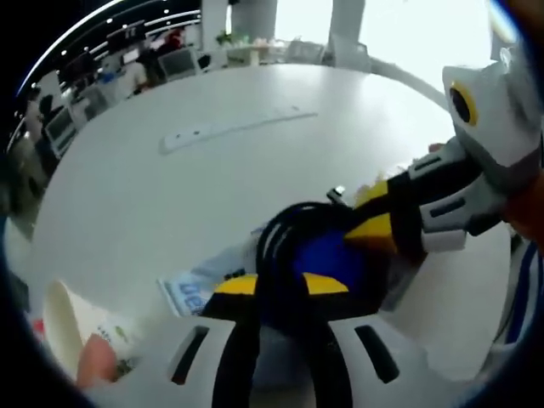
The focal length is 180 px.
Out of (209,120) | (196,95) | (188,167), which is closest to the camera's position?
(188,167)

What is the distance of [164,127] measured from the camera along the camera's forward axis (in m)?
0.28

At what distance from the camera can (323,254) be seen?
0.439ft

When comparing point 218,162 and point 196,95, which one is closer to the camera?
point 218,162

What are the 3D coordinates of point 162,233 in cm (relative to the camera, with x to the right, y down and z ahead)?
(-11.5, 3.3, 14.9)

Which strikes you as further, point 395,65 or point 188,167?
point 395,65

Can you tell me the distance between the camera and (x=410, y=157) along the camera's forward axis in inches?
10.51

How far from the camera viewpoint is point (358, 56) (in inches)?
38.24

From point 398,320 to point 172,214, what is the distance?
9.52 inches

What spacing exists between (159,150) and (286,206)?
0.22m

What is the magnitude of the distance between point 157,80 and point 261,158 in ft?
7.67

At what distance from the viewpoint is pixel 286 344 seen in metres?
0.10

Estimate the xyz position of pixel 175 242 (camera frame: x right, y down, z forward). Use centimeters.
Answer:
(-9.7, 4.0, 14.6)

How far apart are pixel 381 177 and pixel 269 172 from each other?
0.15m

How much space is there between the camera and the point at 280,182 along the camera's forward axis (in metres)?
0.20

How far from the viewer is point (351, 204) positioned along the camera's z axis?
18.7 centimetres

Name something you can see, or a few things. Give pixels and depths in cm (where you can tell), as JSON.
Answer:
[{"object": "printed packet", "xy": [192, 289], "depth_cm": 10.4}, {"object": "white table", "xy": [171, 195], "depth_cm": 17.9}, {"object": "pale paper cup", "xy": [72, 327]}, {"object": "coiled black cable", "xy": [285, 234]}, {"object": "long white strip", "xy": [238, 127], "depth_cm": 27.4}]

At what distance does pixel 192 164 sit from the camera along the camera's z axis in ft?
0.70
